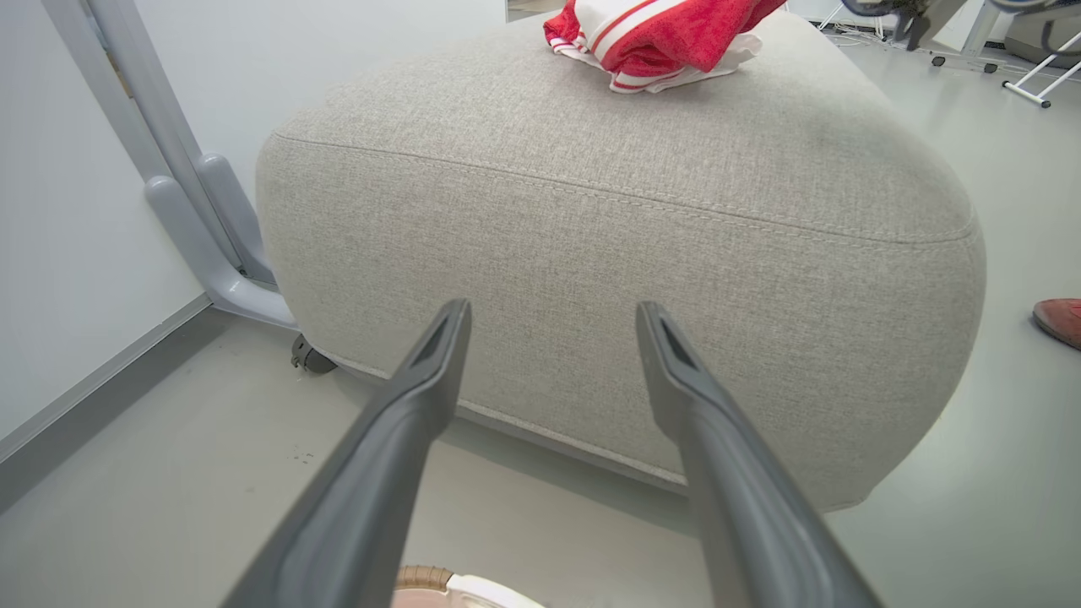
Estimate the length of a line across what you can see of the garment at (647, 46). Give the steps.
Real size ≈ 16.3 cm
Opposite edges: (551, 46), (760, 46)
Size in pixels = 760 - 551 = 209 px
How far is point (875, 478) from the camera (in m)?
0.28
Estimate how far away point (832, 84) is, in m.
0.31
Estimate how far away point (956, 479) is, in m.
0.42
